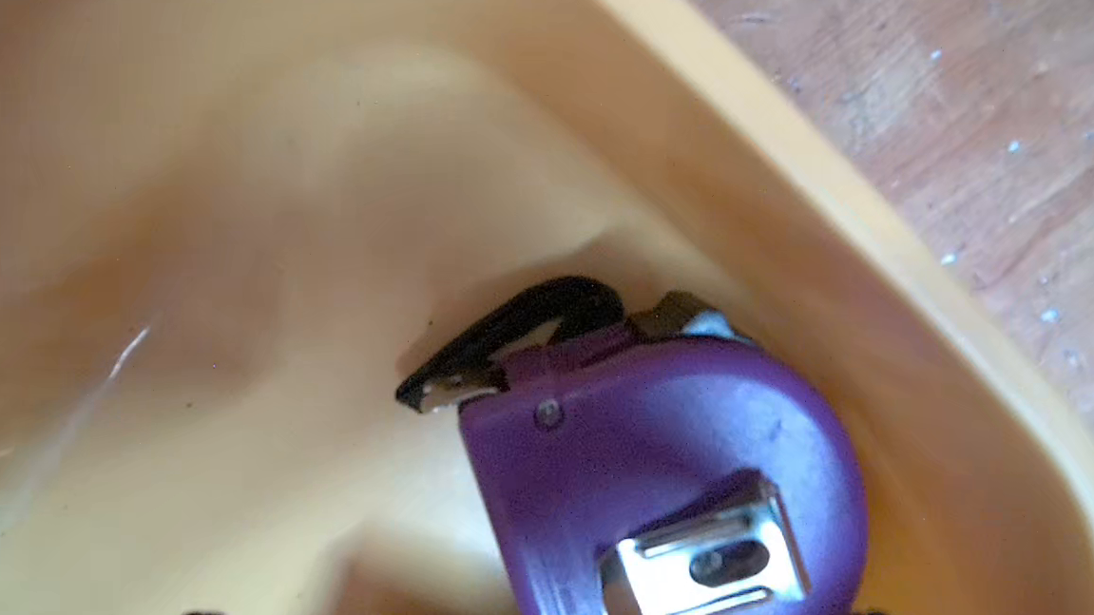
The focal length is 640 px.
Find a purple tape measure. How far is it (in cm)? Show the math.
Pixel: (664, 468)
Endpoints: (506, 568), (825, 403)
Size in the image = sqrt((825 - 506)^2 + (568 - 403)^2) = 359 px
Real size ≈ 6.0 cm
Depth = focal length * real size / size in the image = 640 * 6.0 / 359 = 10.7 cm
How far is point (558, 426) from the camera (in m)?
0.106
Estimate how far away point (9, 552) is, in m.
0.137
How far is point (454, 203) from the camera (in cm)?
12.9
